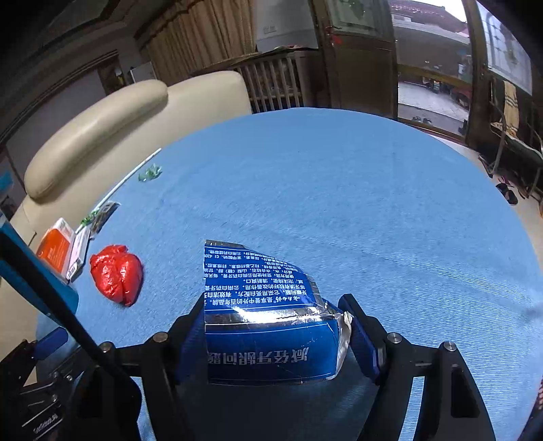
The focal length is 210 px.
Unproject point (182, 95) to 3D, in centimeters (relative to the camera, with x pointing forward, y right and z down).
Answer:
(51.0, -30.0, -46.6)

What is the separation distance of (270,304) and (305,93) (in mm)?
1958

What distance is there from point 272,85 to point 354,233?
6.554ft

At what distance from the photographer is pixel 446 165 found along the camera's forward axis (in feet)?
0.727

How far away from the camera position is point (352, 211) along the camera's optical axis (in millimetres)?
193

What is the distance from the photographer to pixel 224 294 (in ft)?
0.324

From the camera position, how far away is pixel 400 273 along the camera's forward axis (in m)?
0.140

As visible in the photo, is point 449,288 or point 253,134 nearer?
point 449,288

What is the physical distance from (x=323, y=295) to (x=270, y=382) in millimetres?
79

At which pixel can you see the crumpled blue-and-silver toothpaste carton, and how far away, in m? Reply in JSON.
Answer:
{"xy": [268, 326], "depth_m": 0.089}

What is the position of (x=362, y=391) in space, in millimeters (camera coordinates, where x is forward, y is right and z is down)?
(93, 53, 93)

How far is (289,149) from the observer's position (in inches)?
12.18

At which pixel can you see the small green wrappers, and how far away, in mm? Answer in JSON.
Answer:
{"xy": [149, 174], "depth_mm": 359}

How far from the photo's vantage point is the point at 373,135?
0.306m

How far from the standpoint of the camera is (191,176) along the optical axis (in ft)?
1.032

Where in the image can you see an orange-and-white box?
[55, 249]

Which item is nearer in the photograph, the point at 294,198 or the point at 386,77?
the point at 294,198

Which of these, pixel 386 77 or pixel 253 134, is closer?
pixel 253 134

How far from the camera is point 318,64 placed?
1372mm

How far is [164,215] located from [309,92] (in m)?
1.866
